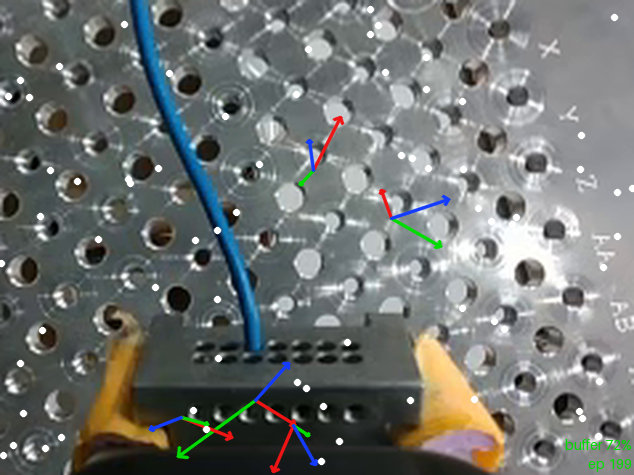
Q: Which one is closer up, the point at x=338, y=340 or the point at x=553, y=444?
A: The point at x=338, y=340
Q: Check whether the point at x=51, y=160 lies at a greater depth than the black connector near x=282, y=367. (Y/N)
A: Y
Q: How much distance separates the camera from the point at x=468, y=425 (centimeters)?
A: About 11.2 cm
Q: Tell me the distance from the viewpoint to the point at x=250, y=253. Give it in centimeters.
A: About 23.0 cm
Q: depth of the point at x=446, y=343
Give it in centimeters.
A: About 23.4 cm
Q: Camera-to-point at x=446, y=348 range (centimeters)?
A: About 23.4 cm
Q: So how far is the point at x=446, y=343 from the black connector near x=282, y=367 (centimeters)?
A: About 13.0 cm
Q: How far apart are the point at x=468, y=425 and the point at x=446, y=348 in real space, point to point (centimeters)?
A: About 12.3 cm
